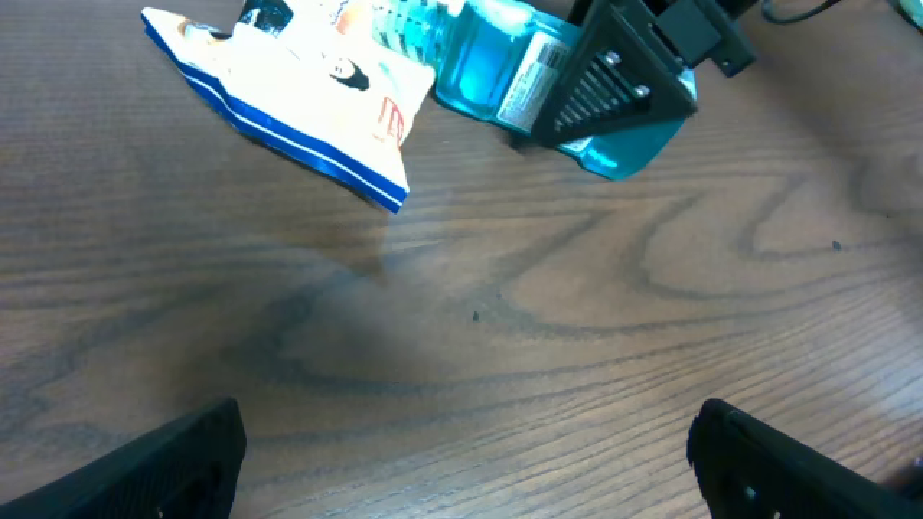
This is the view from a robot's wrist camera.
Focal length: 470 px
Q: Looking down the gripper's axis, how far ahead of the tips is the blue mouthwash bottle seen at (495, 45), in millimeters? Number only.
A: 196
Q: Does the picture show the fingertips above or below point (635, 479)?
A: above
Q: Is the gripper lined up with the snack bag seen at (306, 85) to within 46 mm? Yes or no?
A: no
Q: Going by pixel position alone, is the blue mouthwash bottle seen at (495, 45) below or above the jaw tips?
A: above
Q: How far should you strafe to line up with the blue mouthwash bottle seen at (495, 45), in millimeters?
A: right by 16
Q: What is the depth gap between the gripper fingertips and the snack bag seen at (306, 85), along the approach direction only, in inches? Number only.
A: 5.2
